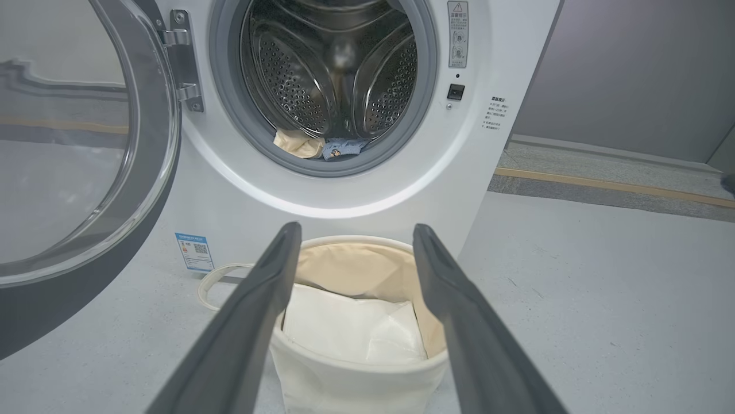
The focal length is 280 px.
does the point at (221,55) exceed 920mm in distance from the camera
No

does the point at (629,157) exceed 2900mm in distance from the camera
No

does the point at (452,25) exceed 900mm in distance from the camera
No

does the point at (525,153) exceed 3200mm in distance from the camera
No

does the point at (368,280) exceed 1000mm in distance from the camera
No

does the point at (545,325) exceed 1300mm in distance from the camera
No

